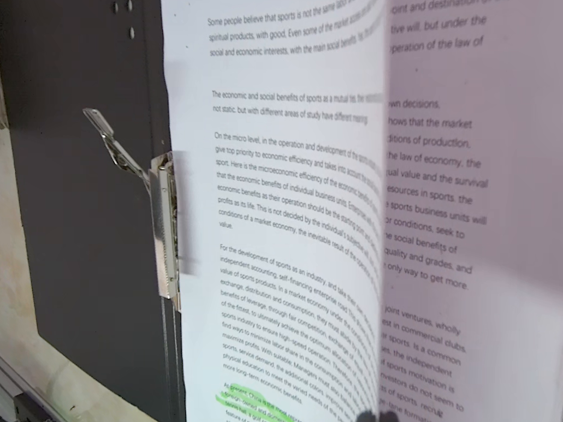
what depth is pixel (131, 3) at 260 mm
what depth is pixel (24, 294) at 481 mm
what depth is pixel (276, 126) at 184 mm
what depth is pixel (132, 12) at 258 mm
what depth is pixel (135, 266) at 304 mm
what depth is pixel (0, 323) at 556 mm
